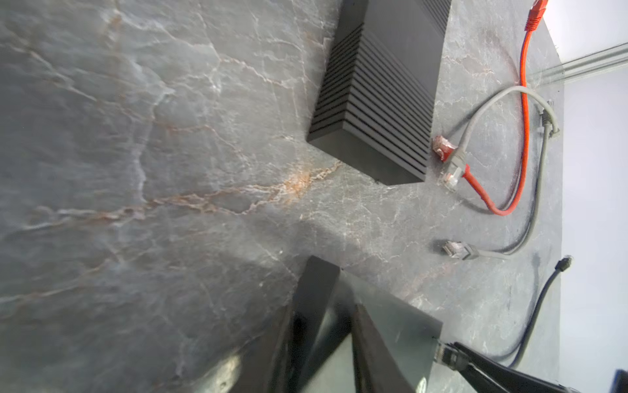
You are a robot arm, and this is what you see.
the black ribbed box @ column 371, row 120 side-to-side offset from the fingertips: 2.6 centimetres right
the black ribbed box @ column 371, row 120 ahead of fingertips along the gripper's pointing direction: 4.4 centimetres
